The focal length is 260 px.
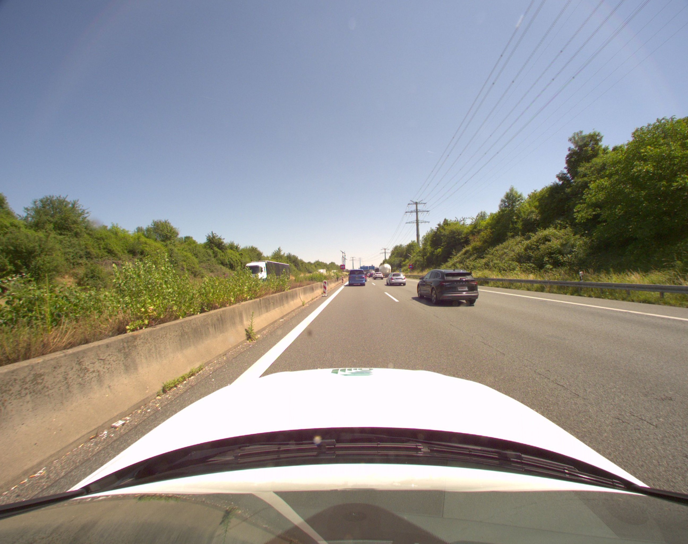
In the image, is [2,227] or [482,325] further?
[2,227]

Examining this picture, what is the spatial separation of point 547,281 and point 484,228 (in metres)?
33.7

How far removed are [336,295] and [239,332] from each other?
470 inches

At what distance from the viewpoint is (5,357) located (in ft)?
6.96

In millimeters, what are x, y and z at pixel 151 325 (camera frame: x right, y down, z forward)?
(-2776, 762, 3627)

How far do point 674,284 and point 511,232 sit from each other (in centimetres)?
2822

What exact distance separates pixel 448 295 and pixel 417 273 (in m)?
53.9

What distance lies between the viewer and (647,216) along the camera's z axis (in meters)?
15.4

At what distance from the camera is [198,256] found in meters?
44.5

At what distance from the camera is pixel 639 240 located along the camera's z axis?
16138 millimetres

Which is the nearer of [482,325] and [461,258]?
[482,325]

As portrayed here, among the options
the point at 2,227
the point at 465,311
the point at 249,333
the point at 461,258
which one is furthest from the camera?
the point at 461,258

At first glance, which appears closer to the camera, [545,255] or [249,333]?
[249,333]

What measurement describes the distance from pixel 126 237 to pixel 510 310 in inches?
1660

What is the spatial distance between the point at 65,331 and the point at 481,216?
62.1 meters

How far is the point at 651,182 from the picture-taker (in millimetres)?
14380

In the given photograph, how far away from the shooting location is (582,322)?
719 centimetres

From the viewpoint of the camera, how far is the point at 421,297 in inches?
561

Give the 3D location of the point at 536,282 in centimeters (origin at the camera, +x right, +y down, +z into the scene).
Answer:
(1355, 85, 1856)

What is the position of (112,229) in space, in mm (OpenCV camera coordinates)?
(-29355, -5050, 31926)

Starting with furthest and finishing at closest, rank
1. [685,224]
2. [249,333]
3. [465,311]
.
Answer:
[685,224] > [465,311] > [249,333]

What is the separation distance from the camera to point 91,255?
88.4ft

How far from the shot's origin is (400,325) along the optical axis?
7.26m
